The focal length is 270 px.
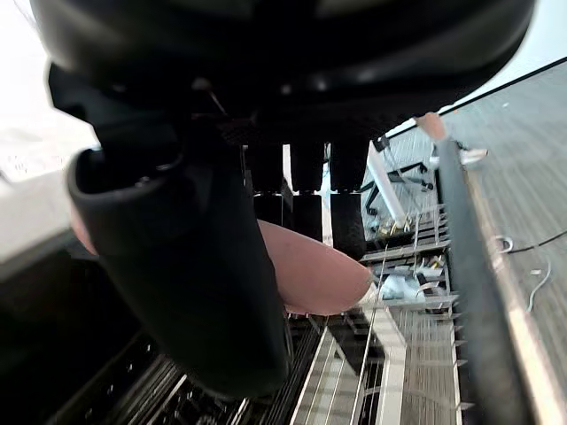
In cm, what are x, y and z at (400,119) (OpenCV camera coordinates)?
(2.6, -2.3, 6.3)

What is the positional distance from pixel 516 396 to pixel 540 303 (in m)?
0.799

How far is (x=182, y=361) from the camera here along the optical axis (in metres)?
0.073

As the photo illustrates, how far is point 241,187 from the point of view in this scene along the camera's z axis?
66 mm

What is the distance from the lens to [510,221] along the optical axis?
993 millimetres

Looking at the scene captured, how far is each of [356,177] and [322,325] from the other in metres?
0.456

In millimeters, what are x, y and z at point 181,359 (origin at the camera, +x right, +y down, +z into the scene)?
(-28, 38, 72)

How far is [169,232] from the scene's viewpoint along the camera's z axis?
57 millimetres

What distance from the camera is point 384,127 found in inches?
2.64

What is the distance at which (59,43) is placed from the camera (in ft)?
0.149

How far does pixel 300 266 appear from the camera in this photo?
3.65 inches

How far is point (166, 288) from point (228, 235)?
0.74 inches

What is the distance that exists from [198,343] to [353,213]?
0.287ft

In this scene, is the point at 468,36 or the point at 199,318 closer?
the point at 468,36

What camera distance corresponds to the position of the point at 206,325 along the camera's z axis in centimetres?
6.9

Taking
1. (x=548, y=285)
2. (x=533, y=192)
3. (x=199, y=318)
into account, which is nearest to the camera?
(x=199, y=318)

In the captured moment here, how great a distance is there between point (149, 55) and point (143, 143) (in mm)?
18

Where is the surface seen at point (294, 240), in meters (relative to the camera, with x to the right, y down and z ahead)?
(0.002, 0.008, 0.094)

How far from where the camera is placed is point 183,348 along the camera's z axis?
7.0 centimetres

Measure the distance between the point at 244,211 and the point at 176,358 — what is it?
44 mm

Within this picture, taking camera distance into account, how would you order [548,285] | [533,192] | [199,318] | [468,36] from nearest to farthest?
[468,36]
[199,318]
[548,285]
[533,192]

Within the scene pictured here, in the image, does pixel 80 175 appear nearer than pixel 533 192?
Yes

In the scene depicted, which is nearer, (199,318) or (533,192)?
(199,318)
